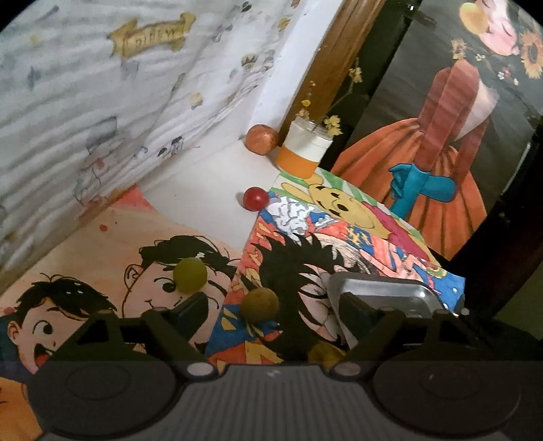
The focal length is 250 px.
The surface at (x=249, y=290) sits 20.8 centimeters from the camera.
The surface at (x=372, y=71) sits 58.0 centimeters from the camera.
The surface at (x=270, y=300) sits 17.9 centimeters from the camera.
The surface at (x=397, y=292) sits 29.2 centimeters from the camera.
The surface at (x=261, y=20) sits 21.2 centimeters from the camera.
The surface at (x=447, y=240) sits 77.8 centimeters from the camera.
